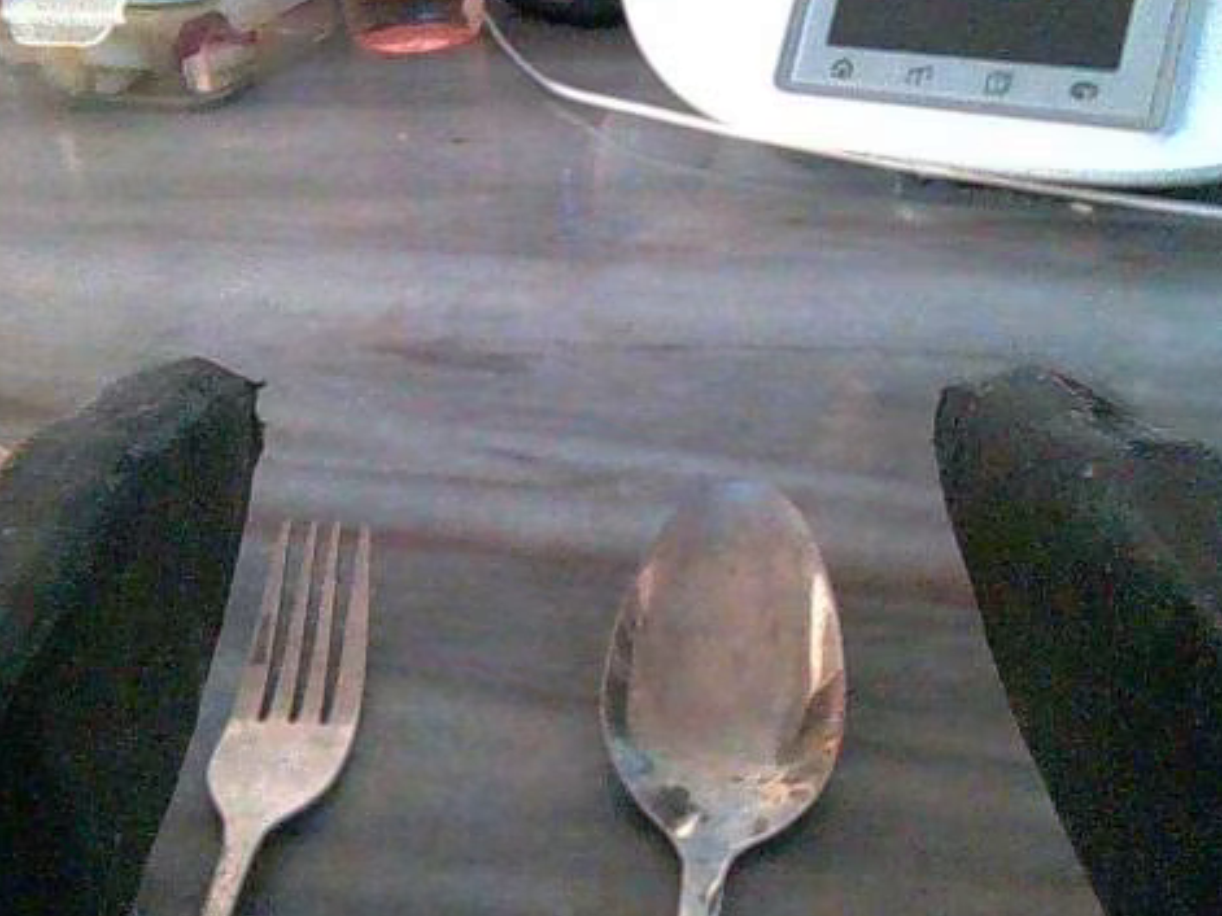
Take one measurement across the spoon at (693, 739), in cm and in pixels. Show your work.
Real size ≈ 4.0 cm
Opposite edges: (605, 739), (841, 739)
Size in the image = 841 − 605 = 236 px
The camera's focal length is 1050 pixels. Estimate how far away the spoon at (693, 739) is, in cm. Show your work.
Distance = focal length × real size / size in the image = 1050 × 4.0 / 236 = 17.8 cm
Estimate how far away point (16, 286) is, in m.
0.349
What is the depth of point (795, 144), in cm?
35.8
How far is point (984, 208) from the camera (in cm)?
34.7
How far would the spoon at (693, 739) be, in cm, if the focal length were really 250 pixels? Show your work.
Distance = focal length × real size / size in the image = 250 × 4.0 / 236 = 4.2 cm
